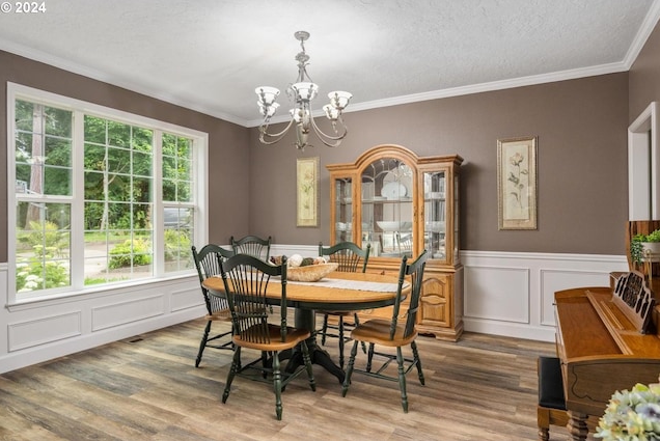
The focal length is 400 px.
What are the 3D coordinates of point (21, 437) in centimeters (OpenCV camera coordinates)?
(-174, 122, 227)

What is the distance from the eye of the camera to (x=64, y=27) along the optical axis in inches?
116

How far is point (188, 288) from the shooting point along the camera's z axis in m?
4.84

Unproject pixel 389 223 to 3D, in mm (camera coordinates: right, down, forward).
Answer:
(659, 34, 4453)

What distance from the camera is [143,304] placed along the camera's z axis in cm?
431

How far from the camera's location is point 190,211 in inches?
198

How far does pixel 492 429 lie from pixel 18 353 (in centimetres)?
362

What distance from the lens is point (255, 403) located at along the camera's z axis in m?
2.71

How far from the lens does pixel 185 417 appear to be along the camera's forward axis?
8.22 ft

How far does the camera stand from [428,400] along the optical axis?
108 inches

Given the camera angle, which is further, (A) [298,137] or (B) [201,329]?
(B) [201,329]

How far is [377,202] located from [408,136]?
88cm

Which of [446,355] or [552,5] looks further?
[446,355]

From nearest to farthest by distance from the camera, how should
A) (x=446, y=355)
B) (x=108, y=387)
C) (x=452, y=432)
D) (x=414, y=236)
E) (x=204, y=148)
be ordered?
(x=452, y=432), (x=108, y=387), (x=446, y=355), (x=414, y=236), (x=204, y=148)

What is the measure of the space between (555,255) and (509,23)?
7.40ft

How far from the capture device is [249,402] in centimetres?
272

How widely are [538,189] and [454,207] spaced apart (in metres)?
0.83

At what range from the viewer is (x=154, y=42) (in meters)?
3.19

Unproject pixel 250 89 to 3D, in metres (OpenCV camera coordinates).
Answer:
(-0.86, -1.42, 4.38)

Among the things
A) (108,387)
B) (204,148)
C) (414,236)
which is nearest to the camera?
(108,387)

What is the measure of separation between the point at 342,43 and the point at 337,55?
26 cm

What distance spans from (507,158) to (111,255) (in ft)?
13.7

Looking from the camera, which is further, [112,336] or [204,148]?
[204,148]
